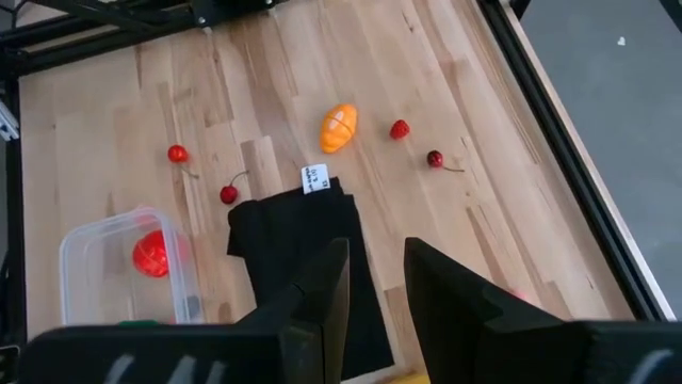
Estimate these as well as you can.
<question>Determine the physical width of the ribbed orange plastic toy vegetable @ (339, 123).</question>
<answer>About 4.4cm across.</answer>
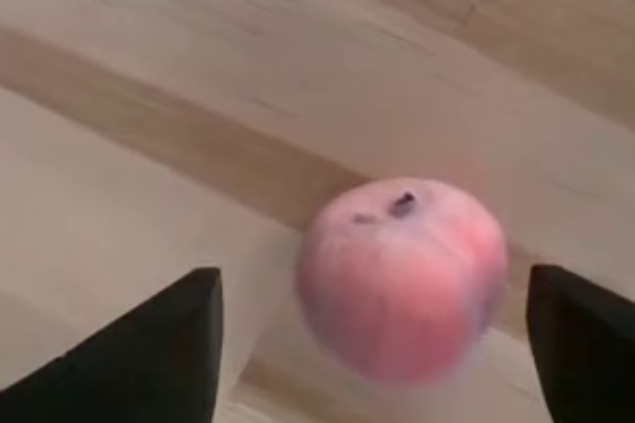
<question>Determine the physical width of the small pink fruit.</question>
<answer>About 3.1cm across.</answer>
